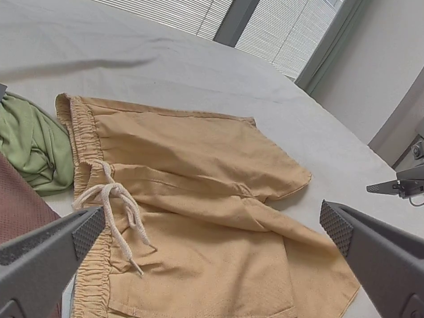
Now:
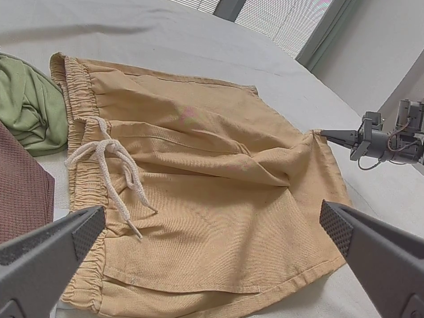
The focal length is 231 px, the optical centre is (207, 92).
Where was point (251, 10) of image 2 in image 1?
[252, 31]
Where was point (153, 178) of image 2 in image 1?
[153, 217]
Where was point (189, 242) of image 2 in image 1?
[187, 277]
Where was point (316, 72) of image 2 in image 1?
[315, 96]
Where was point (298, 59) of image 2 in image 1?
[298, 82]
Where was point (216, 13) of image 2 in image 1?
[217, 37]
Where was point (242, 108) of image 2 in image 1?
[240, 141]
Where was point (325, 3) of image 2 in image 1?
[325, 23]
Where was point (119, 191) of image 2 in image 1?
[121, 231]
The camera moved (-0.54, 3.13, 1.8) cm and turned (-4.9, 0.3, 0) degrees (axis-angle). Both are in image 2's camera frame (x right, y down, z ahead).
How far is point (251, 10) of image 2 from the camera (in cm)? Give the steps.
In image 1: (252, 31)
Lens distortion: small
Without the rotation = (252, 31) rotated by (4.9, -0.3, 0) degrees = (252, 9)
Disparity in x = 252 - 251 = 1 px, too small to triangulate
Estimated depth ≈ 156.4 cm
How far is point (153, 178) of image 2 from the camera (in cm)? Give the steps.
In image 1: (153, 217)
Lens distortion: too large to triangulate
Estimated depth ≈ 23.7 cm
